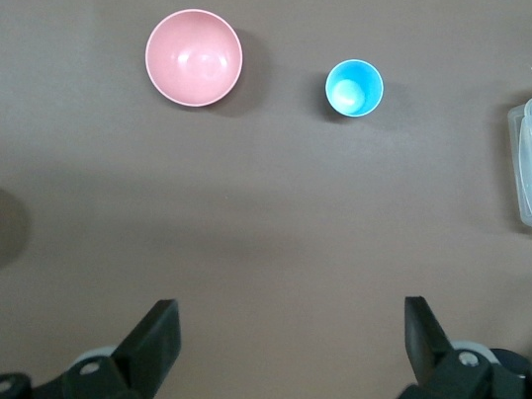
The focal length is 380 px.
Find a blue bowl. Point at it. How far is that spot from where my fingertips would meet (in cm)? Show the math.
Where the fingertips would meet: pixel (293, 302), depth ≈ 16.4 cm
Blue bowl: pixel (354, 87), depth ≈ 58.4 cm
Forward = object depth - fingertip depth = 58.4 - 16.4 = 42.0 cm
Right of the fingertips ≈ 6.5 cm
Down from the fingertips ≈ -17.6 cm
Straight-line distance = √(forward² + right² + down²) = √(42.0² + 6.5² + (-17.6)²) = 46.0 cm
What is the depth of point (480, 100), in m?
0.599
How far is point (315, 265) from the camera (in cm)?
59.7
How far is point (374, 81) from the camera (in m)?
0.545
